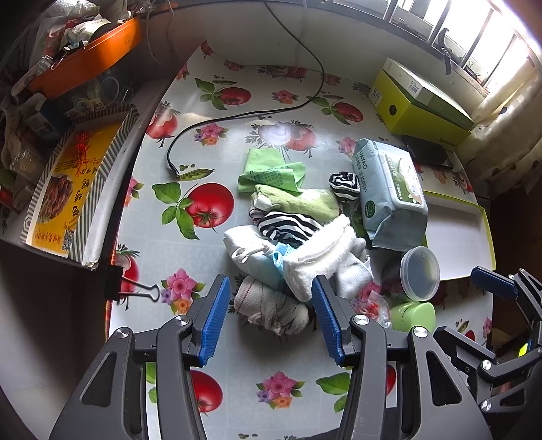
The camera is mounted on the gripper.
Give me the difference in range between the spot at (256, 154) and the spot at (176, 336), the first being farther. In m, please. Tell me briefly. Around 0.234 m deeper.
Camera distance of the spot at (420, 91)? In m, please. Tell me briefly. Somewhere near 0.252 m.
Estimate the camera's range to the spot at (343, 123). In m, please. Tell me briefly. The spot at (343, 123) sits about 0.363 m away.
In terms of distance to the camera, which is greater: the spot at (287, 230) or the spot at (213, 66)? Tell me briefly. It's the spot at (213, 66).
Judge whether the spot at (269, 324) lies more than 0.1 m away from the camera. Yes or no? yes
